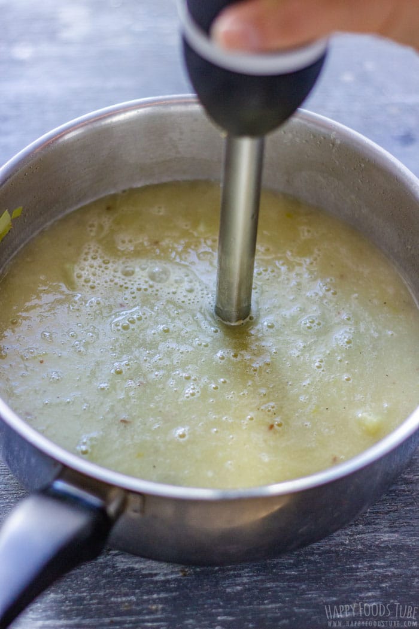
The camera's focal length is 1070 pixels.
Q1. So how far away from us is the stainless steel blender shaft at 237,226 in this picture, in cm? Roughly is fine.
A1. It's 60 cm away.

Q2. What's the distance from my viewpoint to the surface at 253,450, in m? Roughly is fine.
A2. It's about 0.60 m away.

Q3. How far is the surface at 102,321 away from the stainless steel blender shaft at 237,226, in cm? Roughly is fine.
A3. 12 cm or so.

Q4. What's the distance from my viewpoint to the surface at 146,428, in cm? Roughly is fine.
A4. About 60 cm from the camera.

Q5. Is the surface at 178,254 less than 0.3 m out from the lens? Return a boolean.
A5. False

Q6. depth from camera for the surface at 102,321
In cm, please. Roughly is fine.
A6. Depth: 66 cm.

